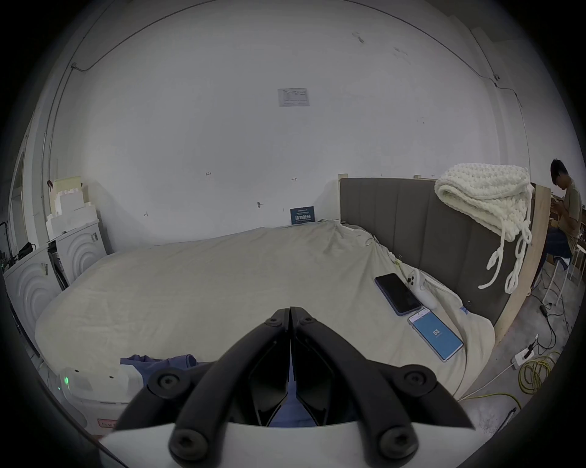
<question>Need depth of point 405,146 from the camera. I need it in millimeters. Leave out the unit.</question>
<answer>1218</answer>
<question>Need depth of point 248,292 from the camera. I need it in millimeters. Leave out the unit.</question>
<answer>516</answer>
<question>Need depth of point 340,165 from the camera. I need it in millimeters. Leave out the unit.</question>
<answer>1213</answer>
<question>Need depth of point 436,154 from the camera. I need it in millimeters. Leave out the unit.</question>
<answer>1265</answer>
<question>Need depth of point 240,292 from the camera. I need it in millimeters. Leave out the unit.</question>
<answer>517</answer>
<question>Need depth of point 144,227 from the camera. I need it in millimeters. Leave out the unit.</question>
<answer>1119</answer>
